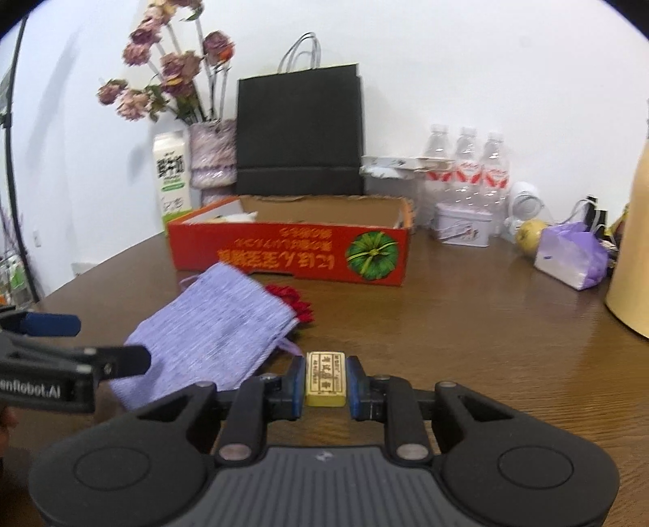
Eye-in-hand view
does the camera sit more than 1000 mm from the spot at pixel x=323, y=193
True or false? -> False.
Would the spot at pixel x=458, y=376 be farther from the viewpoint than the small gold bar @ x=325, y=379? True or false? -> True.
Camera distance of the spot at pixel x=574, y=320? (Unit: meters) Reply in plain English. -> The estimated depth of the spot at pixel x=574, y=320 from the camera is 0.267 m.
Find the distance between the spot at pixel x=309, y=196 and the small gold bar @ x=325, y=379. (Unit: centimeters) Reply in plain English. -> Between the spot at pixel x=309, y=196 and the small gold bar @ x=325, y=379, the distance is 48.3 cm.
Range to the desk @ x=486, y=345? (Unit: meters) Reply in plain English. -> In camera coordinates, the desk @ x=486, y=345 has a depth of 0.242 m.
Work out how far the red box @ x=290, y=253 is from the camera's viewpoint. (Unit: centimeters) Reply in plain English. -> The red box @ x=290, y=253 has a depth from the camera of 35.8 cm.
